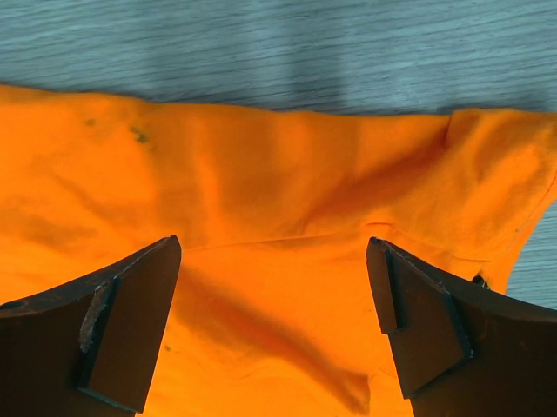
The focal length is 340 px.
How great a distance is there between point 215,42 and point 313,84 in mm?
49

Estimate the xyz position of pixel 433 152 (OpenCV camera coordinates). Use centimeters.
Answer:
(7.6, -2.7, 16.7)

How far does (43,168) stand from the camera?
0.593 ft

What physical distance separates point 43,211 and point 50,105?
6.2 cm

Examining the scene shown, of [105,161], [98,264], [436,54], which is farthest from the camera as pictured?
[98,264]

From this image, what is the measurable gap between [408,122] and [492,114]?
3.7 cm

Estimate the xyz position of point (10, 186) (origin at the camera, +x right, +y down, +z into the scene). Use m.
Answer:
(-0.149, -0.012, 0.186)

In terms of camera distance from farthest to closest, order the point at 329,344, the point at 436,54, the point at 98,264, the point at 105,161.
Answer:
the point at 329,344, the point at 98,264, the point at 105,161, the point at 436,54

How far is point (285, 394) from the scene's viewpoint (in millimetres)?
242

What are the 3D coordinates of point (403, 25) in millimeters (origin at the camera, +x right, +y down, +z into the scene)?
(55, -81, 150)

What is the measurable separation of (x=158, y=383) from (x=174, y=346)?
0.049m

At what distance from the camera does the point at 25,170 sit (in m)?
0.182

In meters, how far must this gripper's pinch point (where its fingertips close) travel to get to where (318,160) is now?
0.050

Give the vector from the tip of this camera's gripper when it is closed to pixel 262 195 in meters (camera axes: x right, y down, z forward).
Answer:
(-0.006, -0.024, 0.031)

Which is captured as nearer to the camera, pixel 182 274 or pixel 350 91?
pixel 350 91

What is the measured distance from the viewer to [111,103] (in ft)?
0.528

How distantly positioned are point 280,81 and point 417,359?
12.8 centimetres

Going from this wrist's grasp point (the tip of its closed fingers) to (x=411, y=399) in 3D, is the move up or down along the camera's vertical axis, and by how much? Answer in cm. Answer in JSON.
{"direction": "down", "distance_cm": 4.3}

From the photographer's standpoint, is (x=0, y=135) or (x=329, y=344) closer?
(x=0, y=135)

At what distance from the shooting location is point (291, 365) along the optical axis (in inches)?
8.62

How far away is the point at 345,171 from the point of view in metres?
0.170

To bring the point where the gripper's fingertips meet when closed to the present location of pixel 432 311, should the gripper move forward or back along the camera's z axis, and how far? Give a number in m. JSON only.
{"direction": "back", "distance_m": 0.056}

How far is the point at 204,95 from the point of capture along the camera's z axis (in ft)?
0.543

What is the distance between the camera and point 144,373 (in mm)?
113

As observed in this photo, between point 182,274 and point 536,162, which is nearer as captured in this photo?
point 536,162

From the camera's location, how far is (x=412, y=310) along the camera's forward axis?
107mm
